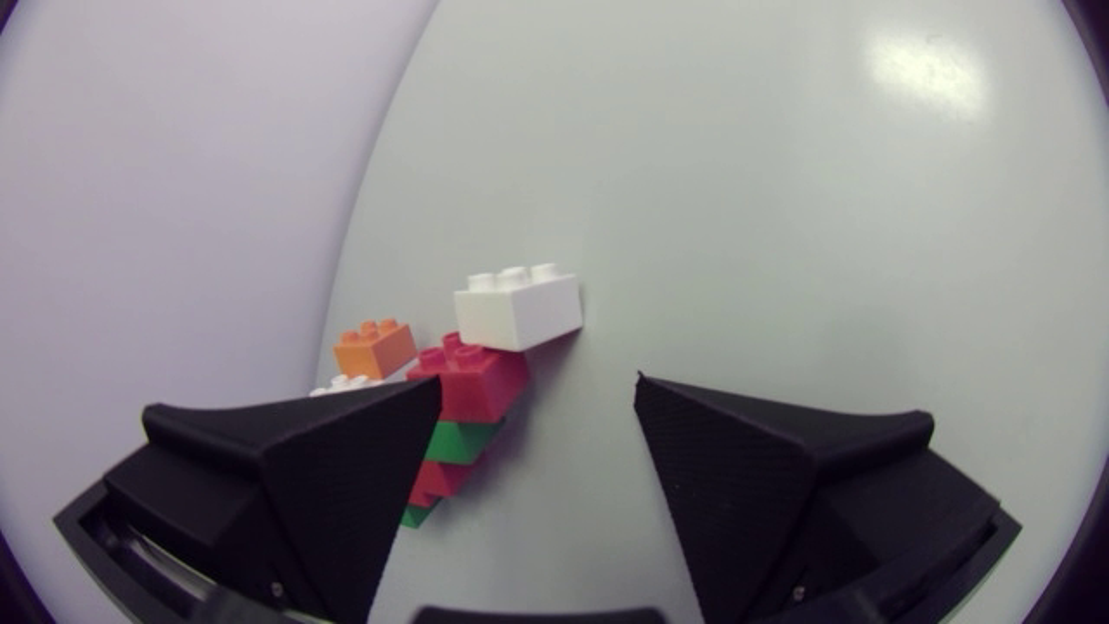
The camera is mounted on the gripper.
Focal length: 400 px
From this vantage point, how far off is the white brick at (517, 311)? 12.0 centimeters
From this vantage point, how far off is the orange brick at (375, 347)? 17.7 centimeters
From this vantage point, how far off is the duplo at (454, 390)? 12.5 centimeters
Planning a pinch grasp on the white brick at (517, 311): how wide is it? 2.7 centimeters
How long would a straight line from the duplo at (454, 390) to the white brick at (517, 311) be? 3.4 centimeters
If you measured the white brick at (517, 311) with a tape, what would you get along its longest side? 4.3 centimeters
